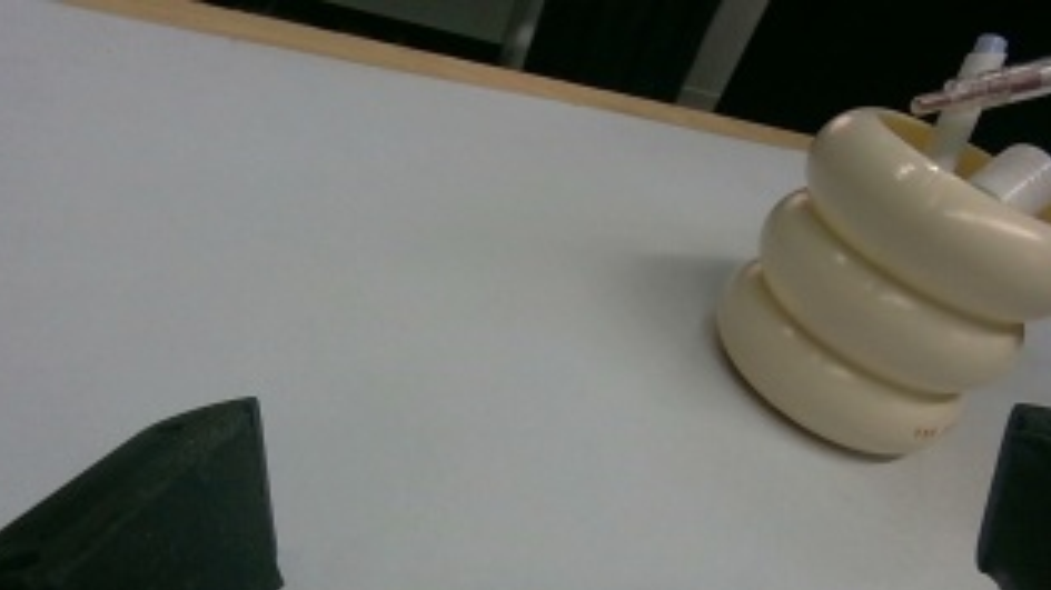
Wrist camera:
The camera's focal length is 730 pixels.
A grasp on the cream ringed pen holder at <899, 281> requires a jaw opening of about 9.7 cm.
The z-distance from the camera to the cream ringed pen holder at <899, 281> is 23.4 cm.
